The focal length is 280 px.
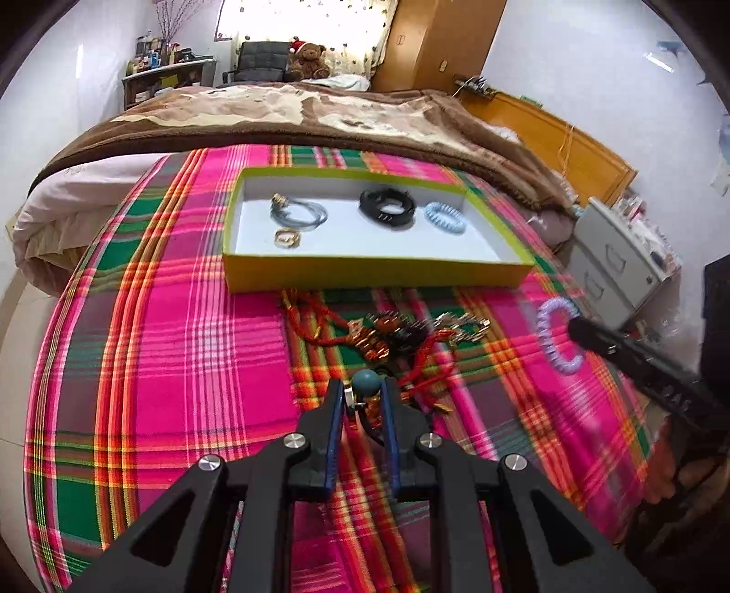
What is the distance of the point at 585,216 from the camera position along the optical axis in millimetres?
716

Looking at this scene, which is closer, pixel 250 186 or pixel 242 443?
pixel 242 443

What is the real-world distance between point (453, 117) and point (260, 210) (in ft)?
4.931

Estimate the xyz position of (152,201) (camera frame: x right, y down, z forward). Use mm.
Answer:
(-225, -121, 224)

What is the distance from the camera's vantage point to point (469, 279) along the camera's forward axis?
232mm

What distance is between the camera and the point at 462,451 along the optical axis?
71 mm

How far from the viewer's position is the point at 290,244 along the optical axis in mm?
219

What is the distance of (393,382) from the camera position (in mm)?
113

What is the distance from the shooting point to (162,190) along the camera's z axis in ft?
0.787

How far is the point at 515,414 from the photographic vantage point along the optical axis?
0.167 m

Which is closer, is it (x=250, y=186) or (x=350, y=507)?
(x=350, y=507)

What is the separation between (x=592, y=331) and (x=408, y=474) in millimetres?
157

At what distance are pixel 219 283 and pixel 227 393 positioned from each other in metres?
0.083

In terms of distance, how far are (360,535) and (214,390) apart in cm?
10.7

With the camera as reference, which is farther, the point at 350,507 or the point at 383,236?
the point at 383,236

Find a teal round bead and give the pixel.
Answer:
(366, 382)

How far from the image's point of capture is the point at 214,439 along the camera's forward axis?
119 mm

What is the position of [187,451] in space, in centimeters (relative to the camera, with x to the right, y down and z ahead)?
(-8.7, 6.9, 11.0)
